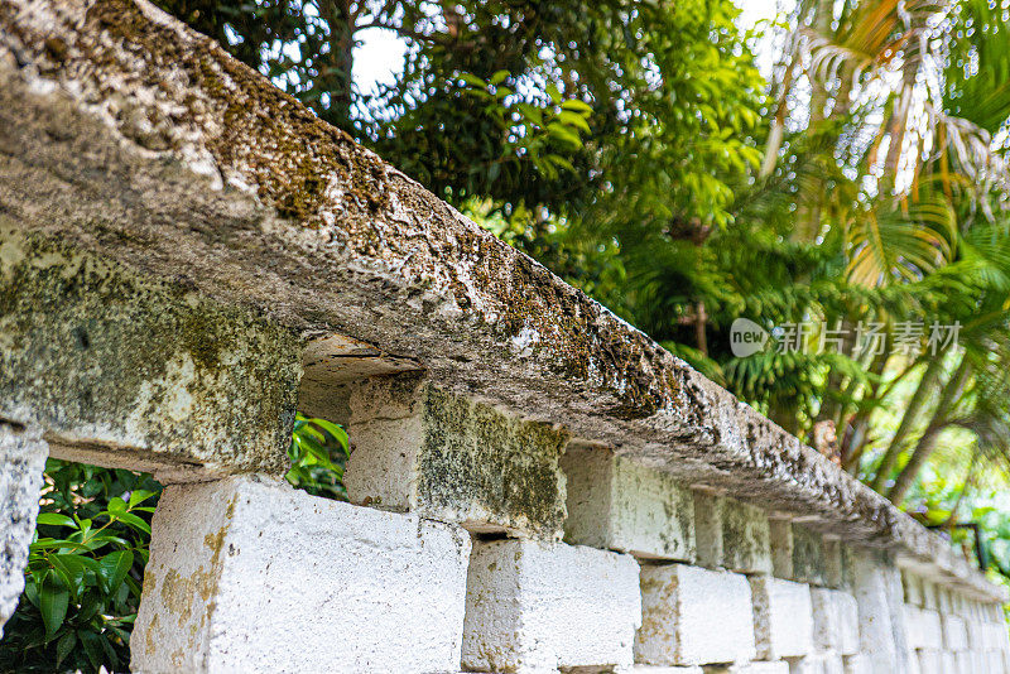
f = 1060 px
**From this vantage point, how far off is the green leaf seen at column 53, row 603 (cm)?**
99.7 cm

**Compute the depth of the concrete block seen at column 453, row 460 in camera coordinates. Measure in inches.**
38.4 in

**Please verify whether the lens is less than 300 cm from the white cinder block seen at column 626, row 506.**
yes

